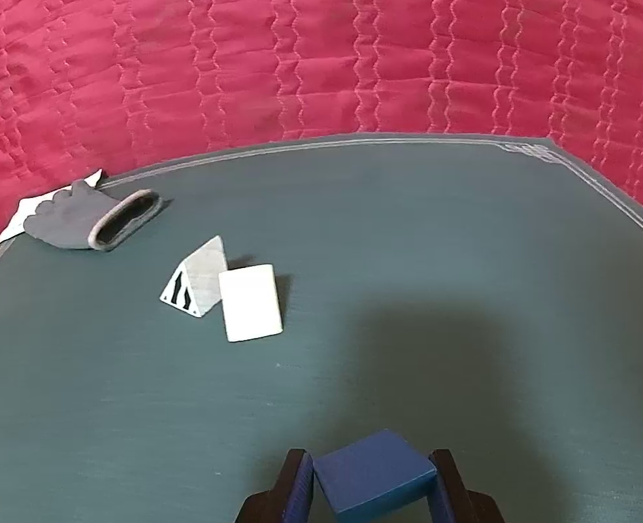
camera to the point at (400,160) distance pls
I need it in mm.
Roughly 432 mm
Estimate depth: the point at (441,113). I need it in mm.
Roughly 525 mm
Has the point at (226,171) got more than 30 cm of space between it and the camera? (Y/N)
Y
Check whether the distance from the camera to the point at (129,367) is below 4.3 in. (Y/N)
N
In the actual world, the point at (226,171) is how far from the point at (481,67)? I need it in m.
Roughly 0.368 m
